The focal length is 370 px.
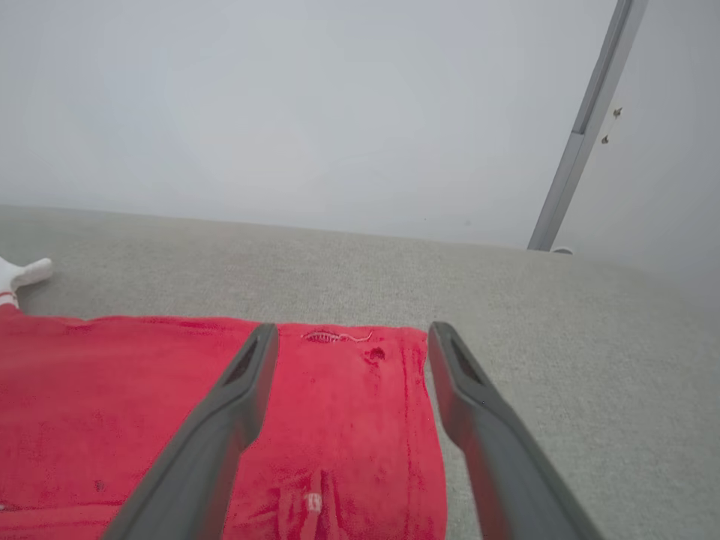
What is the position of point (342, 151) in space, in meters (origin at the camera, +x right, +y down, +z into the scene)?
(-0.026, -0.171, 0.533)

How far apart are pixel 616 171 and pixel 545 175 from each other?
5.50 inches

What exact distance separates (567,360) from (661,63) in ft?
1.579

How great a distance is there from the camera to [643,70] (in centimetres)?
50.2

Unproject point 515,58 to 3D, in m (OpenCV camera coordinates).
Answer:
(0.195, -0.265, 0.465)

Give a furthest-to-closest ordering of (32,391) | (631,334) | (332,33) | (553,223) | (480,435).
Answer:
(553,223) → (332,33) → (631,334) → (32,391) → (480,435)

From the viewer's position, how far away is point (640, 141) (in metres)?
0.558

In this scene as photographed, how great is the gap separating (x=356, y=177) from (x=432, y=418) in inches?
16.21

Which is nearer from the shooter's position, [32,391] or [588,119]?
[32,391]

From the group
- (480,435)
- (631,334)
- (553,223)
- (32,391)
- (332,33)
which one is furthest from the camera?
(553,223)

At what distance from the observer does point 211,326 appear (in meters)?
0.251

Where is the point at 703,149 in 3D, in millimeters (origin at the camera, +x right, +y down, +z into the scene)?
(518, -182, 559)

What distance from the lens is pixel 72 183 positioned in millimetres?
568

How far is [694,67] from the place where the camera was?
1.620 feet

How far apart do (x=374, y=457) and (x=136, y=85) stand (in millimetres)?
561

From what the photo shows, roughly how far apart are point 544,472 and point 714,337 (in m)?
0.384

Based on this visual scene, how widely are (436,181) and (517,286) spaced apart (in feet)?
0.835

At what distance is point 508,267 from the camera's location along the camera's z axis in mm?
375

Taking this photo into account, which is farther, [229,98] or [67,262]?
[229,98]

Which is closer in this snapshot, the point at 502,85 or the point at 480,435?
the point at 480,435

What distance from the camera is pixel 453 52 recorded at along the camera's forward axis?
0.463m

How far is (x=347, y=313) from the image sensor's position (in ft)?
0.927

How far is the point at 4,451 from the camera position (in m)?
0.173
